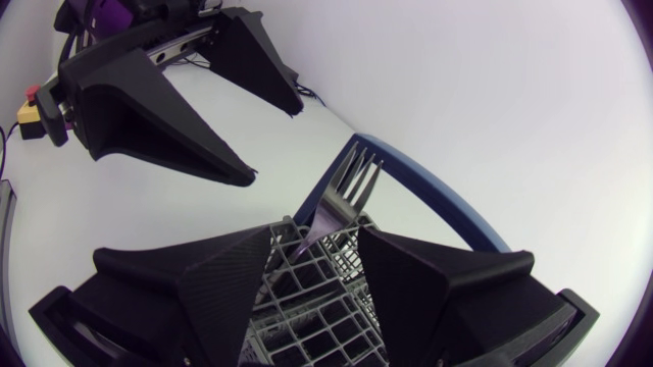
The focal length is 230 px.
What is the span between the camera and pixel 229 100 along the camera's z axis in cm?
57.0

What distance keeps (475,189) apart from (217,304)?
64.4 cm

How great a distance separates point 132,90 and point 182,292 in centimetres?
6.9

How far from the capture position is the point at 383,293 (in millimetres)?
84

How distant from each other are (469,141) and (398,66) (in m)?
0.309

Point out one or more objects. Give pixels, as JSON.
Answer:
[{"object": "silver metal fork", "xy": [345, 194]}]

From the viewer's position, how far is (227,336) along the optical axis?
0.065 meters

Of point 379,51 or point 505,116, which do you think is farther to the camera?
point 379,51

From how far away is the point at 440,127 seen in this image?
0.571m

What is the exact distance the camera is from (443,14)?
19.22 inches

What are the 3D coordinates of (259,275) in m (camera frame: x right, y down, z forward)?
(-0.029, 0.052, 0.106)

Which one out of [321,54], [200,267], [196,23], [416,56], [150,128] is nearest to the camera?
[200,267]

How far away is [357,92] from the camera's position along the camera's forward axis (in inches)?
29.52

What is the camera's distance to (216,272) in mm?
61

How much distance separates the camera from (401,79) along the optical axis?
0.631m

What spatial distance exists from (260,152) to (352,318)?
37.3 centimetres

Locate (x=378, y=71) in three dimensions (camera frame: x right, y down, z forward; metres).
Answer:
(0.197, -0.324, 0.684)

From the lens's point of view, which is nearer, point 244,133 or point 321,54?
point 244,133
